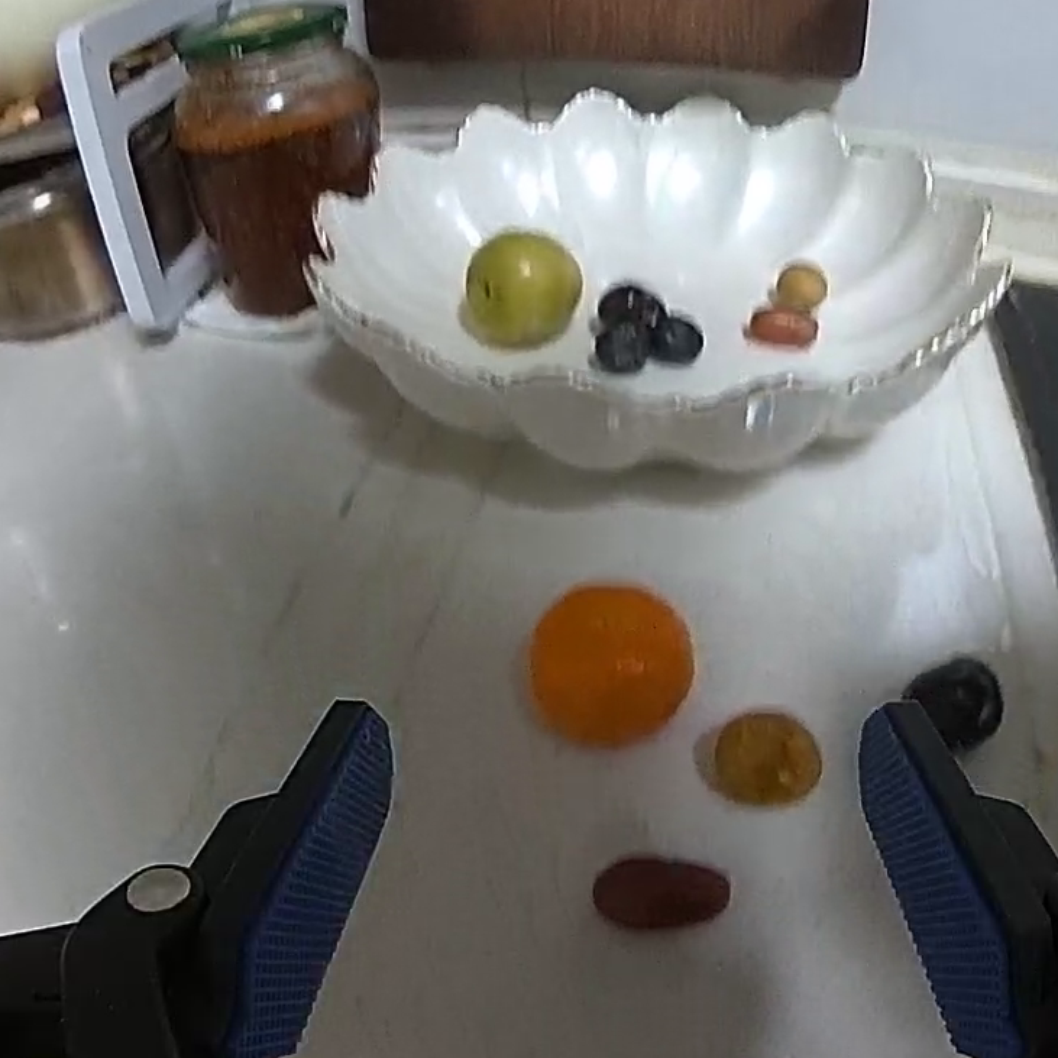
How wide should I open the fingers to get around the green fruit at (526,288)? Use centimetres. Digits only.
4.9
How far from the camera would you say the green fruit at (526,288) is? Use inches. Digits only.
13.9
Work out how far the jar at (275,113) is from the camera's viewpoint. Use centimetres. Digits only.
35.0
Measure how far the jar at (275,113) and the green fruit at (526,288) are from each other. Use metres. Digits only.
0.144
